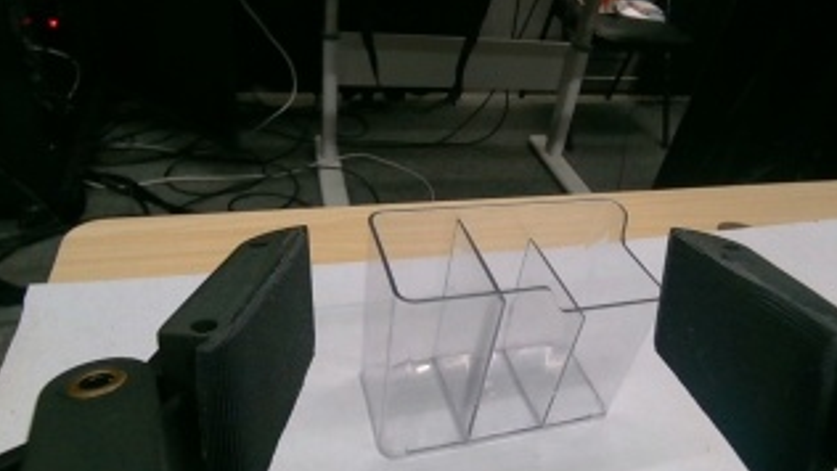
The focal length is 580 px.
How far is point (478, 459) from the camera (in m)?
0.28
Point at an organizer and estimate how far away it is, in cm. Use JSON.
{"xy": [509, 295], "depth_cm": 22.0}
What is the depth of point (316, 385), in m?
0.30
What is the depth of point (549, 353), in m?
0.25
